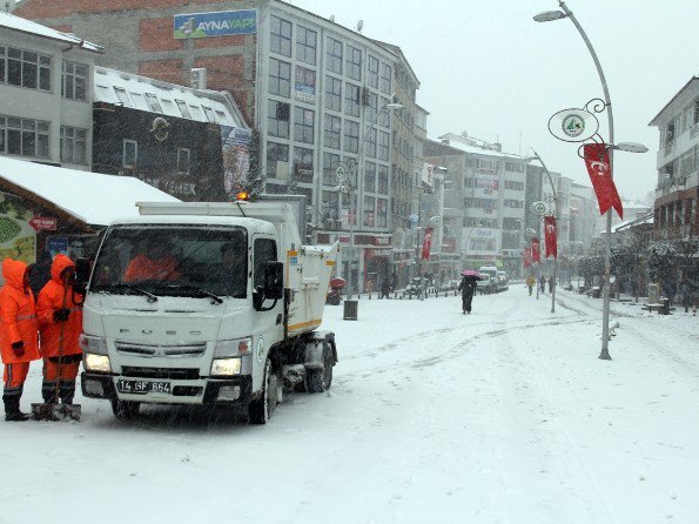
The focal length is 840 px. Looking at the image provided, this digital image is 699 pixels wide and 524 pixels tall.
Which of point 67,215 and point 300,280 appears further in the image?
point 67,215

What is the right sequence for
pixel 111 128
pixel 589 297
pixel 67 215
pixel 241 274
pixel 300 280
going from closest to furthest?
pixel 241 274 → pixel 300 280 → pixel 67 215 → pixel 111 128 → pixel 589 297

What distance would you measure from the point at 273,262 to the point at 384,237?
180 feet

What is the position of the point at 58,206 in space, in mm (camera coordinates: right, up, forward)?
(-5636, 1080, 16341)

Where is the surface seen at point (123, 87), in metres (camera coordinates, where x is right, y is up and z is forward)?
(-11.31, 8.75, 42.34)

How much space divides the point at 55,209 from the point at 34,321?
8.17 metres

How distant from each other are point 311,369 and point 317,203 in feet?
150

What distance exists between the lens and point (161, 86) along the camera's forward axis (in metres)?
45.6

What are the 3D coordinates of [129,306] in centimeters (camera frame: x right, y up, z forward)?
(-220, -44, 844)

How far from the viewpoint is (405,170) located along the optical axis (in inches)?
2988

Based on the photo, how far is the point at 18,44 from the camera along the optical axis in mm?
34229

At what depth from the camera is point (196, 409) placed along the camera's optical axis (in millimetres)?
10288

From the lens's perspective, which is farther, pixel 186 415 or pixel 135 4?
pixel 135 4

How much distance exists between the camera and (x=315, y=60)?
56425mm

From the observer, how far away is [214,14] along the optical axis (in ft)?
170

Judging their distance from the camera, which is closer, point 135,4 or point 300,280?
point 300,280

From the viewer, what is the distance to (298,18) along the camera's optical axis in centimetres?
5437

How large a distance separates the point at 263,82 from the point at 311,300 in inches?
1643

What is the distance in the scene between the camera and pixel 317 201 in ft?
186

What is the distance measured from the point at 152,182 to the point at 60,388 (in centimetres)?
3101

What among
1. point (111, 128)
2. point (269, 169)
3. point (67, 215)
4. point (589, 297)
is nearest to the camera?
point (67, 215)

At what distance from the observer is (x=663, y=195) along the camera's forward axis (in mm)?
62416

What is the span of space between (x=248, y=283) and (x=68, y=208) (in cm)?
890
